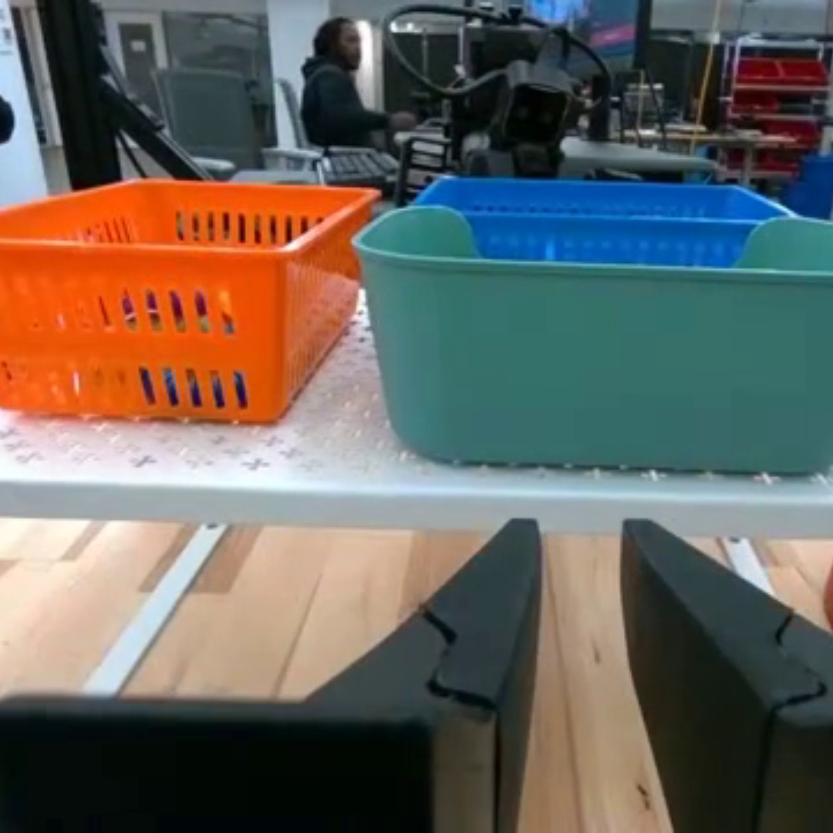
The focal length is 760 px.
Describe the move, relative to the hand, that would put the fingertips at the orange bin at pixel 146,299. (Unit: millimeters) Reply in plain English. Head 114 millimetres to the left, 13 millimetres up and 116 millimetres forward.
In this image, how far are the gripper's fingertips from the teal tray at pixel 635,366 (millimeters)? Reply in plain English. It's 94 millimetres.
